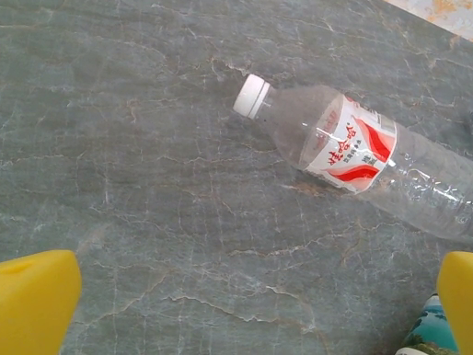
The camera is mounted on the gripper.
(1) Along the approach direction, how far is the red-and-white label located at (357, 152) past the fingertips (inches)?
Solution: Approximately 6.3in.
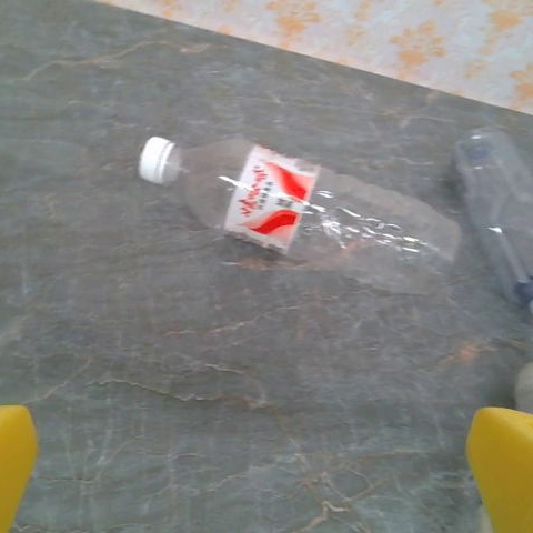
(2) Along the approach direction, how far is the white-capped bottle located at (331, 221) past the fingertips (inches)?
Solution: Approximately 7.9in.
